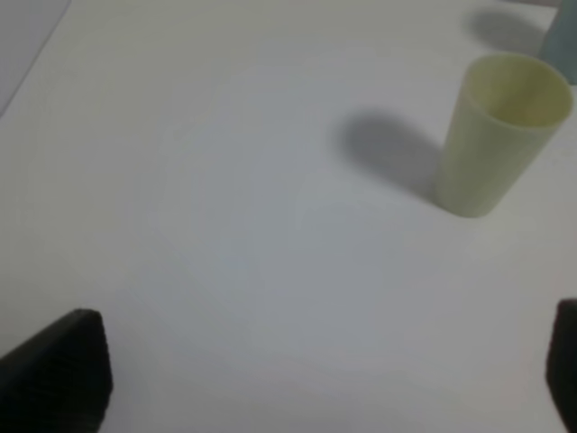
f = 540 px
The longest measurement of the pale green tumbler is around 0.11 m.
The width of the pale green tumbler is 0.06 m.
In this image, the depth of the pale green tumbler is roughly 0.31 m.
